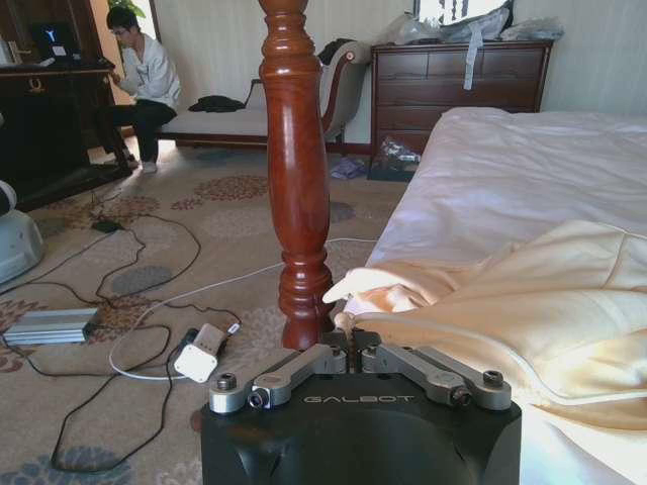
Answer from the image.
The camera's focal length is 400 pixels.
<question>Relative to the camera, is the spot at (236, 352) nearer than the spot at (158, 275)? Return a boolean.</question>
<answer>True</answer>
<question>What depth does the camera see the spot at (369, 233) at in cm?</question>
<answer>As far as I can tell, the spot at (369, 233) is 207 cm from the camera.</answer>
<question>The spot at (213, 148) or the spot at (13, 359): which one is farther away from the camera?</question>
<answer>In terms of distance to the camera, between the spot at (213, 148) and the spot at (13, 359) the larger belongs to the spot at (213, 148).</answer>
<question>Give the depth of the spot at (502, 51) relative to the camera. Give it in cm.</question>
<answer>The spot at (502, 51) sits 261 cm from the camera.</answer>
<question>Estimate the distance between the camera and the spot at (514, 132). Give it in cm.</question>
<answer>Along the camera's viewing axis, the spot at (514, 132) is 111 cm out.</answer>
